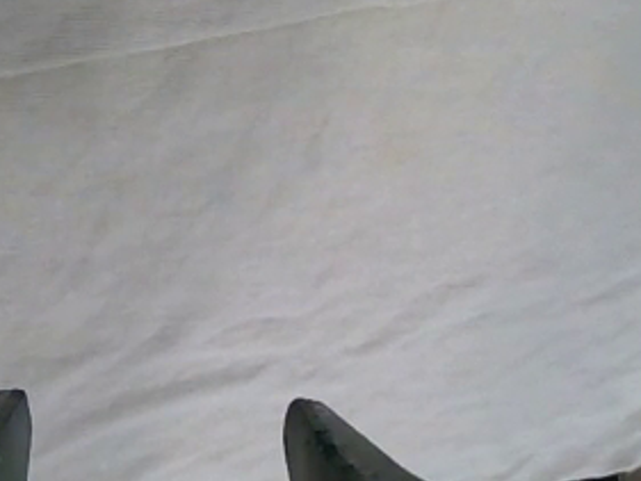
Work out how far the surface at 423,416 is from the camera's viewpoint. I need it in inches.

Approximately 12.7 inches.

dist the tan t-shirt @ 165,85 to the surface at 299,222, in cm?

They're about 6.0 centimetres apart.

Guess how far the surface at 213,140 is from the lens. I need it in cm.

20.9 centimetres.

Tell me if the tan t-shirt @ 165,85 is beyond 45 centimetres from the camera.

no

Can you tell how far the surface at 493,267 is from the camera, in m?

The surface at 493,267 sits about 0.290 metres away.

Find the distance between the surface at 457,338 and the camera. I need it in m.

0.304 metres.

